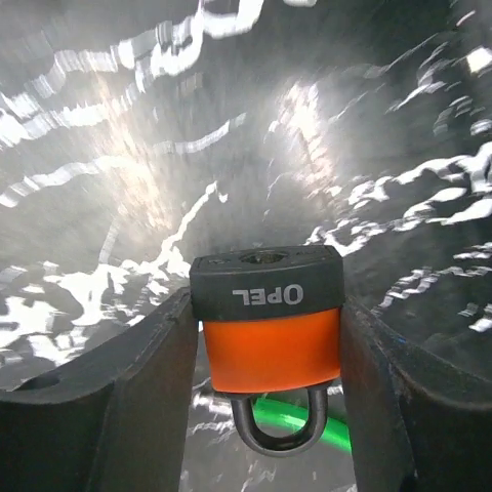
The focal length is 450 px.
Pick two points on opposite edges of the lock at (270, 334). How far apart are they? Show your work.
True size ≈ 7.2 cm
Opposite edges: (264, 248), (280, 457)
Size in pixels = √((280 - 264)² + (457 - 248)²) = 210 px
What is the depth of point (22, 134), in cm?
22.7
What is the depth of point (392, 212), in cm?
25.2
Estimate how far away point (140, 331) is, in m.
0.107
